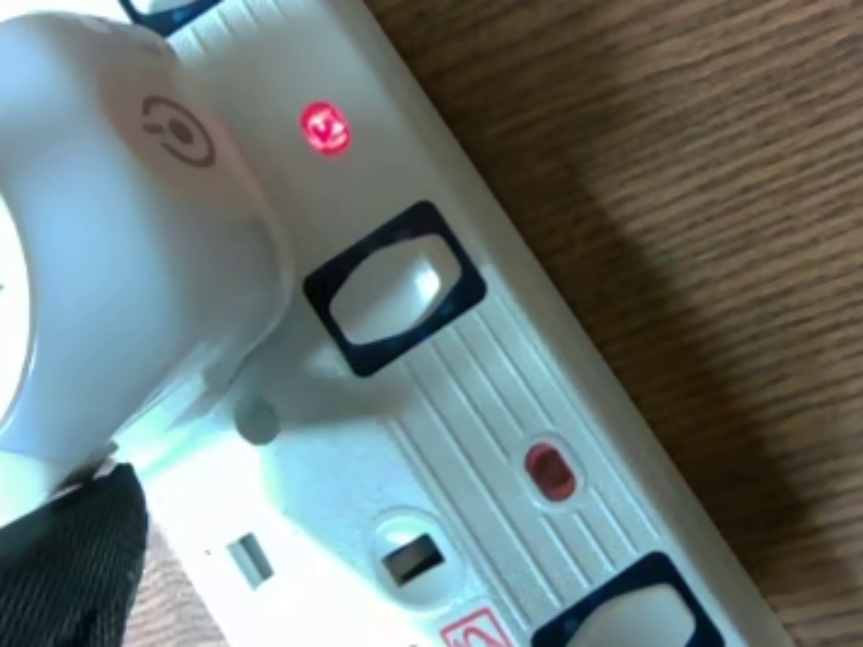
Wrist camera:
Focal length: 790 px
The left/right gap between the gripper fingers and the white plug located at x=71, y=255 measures 44 millimeters to the left.
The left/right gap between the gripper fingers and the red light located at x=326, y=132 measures 26 millimeters to the left.
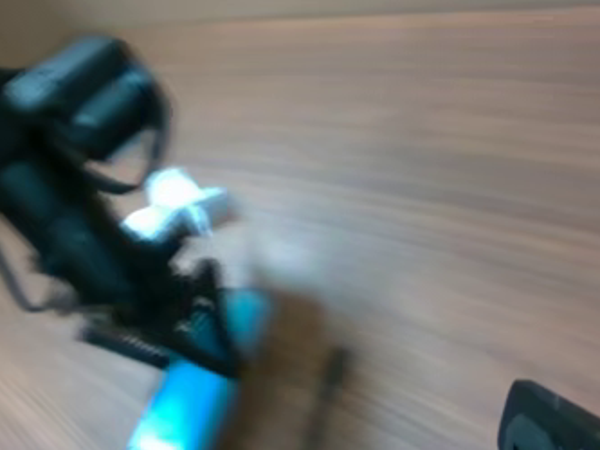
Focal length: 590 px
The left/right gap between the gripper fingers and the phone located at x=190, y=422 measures 21 millimeters to the left.
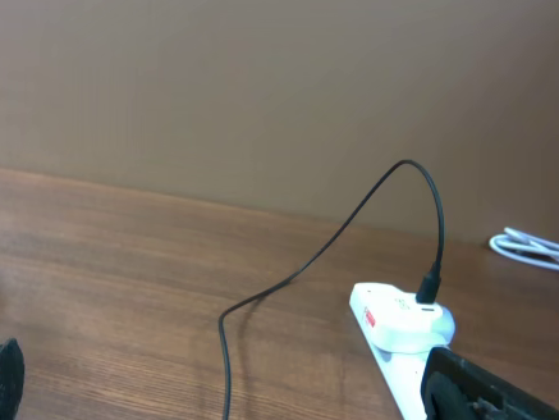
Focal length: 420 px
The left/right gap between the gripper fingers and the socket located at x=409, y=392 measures 138 millimeters to the right.
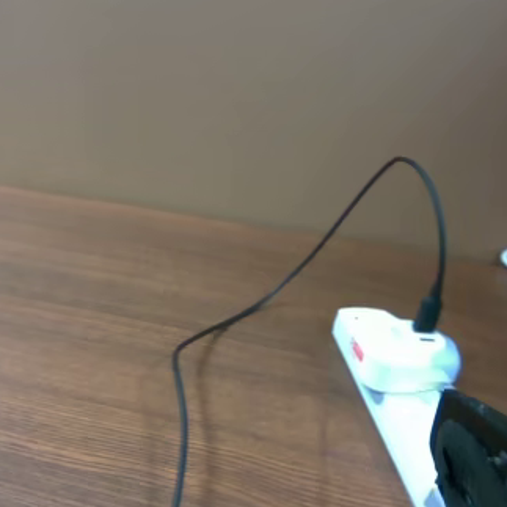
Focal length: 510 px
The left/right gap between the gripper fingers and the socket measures 132 millimeters to the right.
